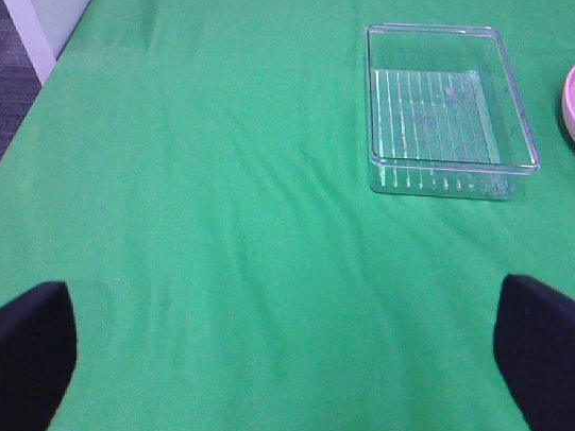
Camera distance of pixel (421, 325)?
approx. 0.388m
What's the range from the camera to pixel (303, 13)?
approx. 0.622m
Tell me the distance from the viewpoint to pixel (352, 180).
approx. 0.466m
